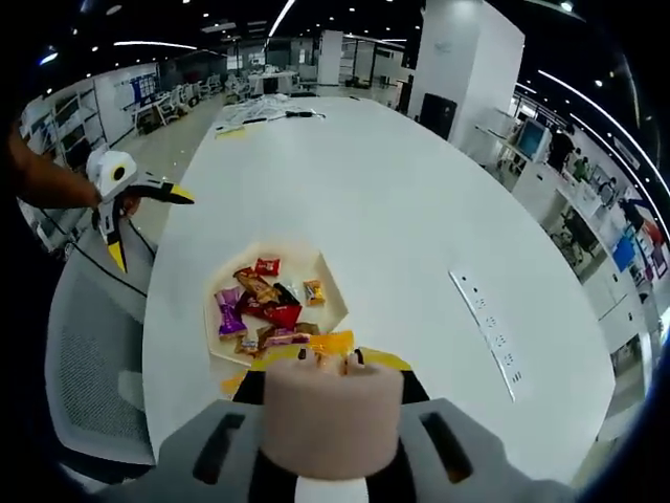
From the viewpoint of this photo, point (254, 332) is 28.8 centimeters away.
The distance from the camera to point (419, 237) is 44.9 centimeters.
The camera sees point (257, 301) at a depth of 30.3 centimeters.
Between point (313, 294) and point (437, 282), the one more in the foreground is point (313, 294).
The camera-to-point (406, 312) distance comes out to 33.5 centimeters.
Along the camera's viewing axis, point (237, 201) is 48.2 centimeters out.
